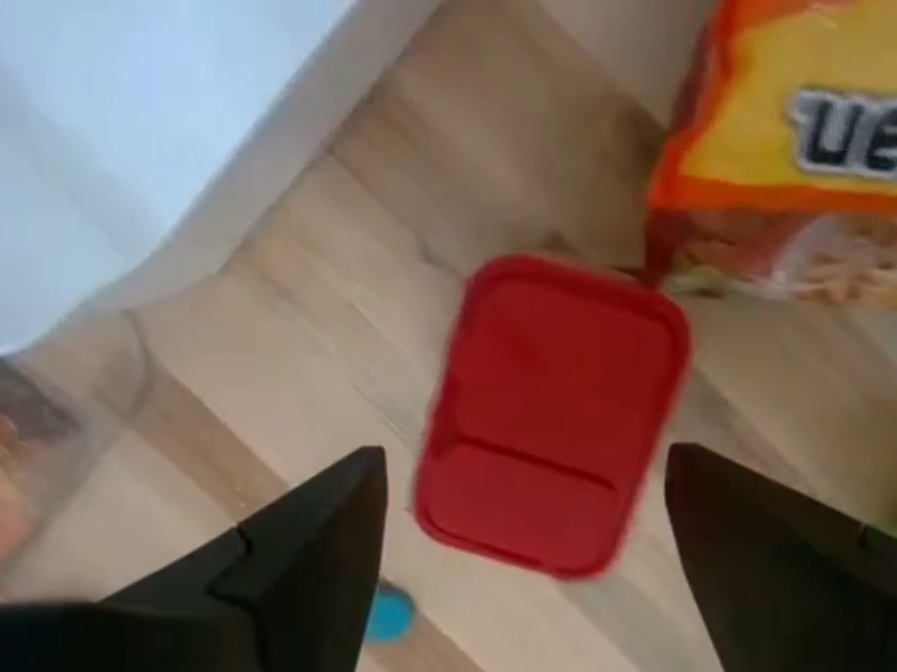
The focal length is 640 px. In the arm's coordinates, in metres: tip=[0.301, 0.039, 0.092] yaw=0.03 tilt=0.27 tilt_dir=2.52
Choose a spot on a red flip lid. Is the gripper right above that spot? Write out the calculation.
Red flip lid: at (568, 349)
Going straight down, the gripper lands at: (552, 435)
Gap right in the picture: about 0.003 m
Gap up in the picture: about 0.017 m
Picture right, in the arm's axes = (cos(yaw), sin(yaw)) = (cos(0.03), sin(0.03)) = (1.000, 0.030)
Picture up, in the arm's axes = (-sin(yaw), cos(yaw)) = (-0.030, 1.000)
Move = gap right * picture right + gap up * picture up = 0.003 * (1.000, 0.030) + 0.017 * (-0.030, 1.000) = (0.002, 0.017) m
New position = tip + move = (0.301, 0.039) + (0.002, 0.017) = (0.303, 0.056) m
Length of the move = sqrt(0.002^2 + 0.017^2) = 0.017 m
Lined up (within 0.02 m)? 0.017 < 0.02, so yes
